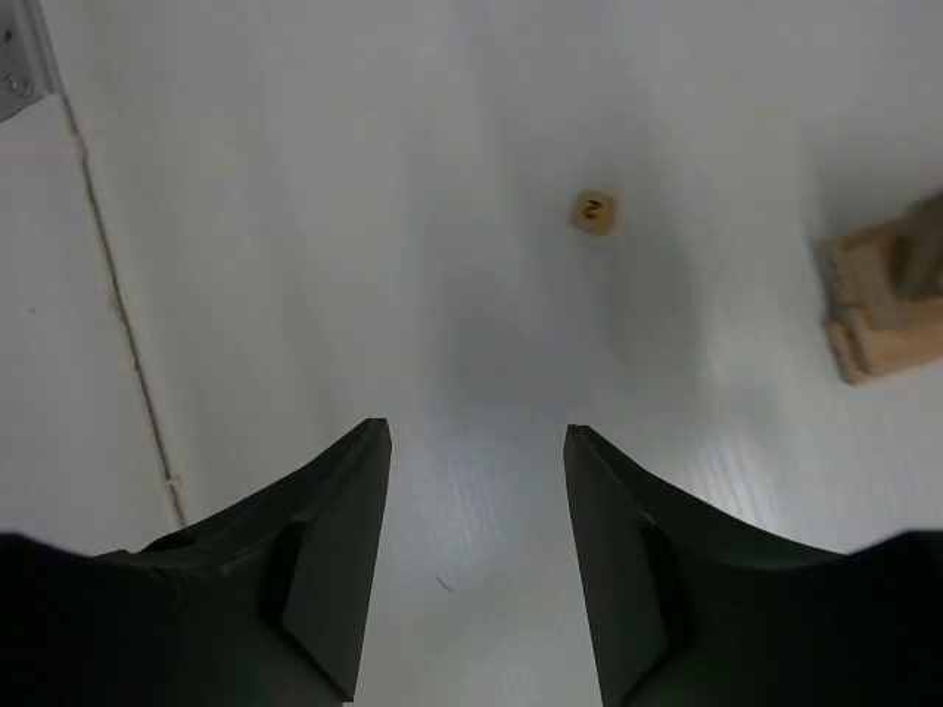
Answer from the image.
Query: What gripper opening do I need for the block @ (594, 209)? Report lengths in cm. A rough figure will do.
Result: About 2 cm.
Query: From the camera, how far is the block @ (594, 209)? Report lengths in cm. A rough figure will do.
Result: Looks like 25 cm.
